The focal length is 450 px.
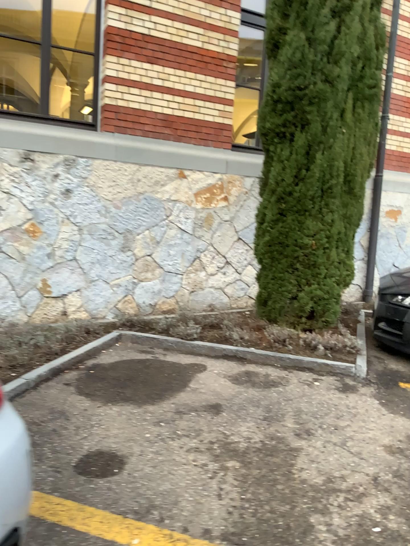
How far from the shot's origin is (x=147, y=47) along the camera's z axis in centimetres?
485

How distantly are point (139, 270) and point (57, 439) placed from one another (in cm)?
261

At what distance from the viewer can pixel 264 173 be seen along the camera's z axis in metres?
4.20

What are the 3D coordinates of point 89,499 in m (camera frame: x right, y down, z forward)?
(-0.52, 1.06, 2.06)

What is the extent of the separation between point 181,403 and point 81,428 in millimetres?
725

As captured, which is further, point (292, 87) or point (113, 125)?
point (113, 125)

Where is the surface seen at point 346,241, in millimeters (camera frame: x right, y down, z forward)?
(1301, -239, 4141)

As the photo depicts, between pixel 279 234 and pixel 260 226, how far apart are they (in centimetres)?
23

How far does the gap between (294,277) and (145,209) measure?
1.84m

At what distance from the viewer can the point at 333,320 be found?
4.27 metres

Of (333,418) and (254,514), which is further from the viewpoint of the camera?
(333,418)

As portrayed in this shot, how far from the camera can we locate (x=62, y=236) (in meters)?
4.59

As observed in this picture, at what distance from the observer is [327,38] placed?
3814 mm

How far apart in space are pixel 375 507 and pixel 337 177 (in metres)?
2.72

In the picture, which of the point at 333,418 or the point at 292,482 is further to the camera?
the point at 333,418

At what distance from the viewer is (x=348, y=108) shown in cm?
395

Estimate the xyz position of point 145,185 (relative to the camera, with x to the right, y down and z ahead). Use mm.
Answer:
(-641, -887, 4910)

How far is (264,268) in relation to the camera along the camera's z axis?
4.25 metres

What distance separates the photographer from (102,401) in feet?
10.1

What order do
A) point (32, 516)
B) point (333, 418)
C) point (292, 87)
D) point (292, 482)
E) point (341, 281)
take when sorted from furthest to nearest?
point (341, 281)
point (292, 87)
point (333, 418)
point (292, 482)
point (32, 516)

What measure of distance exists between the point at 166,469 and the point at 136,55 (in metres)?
4.17

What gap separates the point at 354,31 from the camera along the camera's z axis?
3.88 meters

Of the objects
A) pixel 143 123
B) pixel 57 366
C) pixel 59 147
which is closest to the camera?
pixel 57 366
